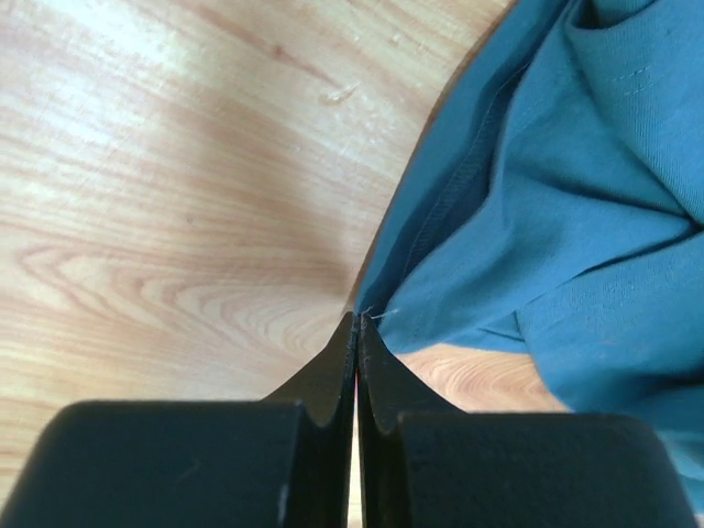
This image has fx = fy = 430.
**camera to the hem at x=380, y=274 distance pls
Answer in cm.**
15.6

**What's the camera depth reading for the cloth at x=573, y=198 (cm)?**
15.2

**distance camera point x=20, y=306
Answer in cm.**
12.7

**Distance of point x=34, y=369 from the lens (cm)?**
14.0

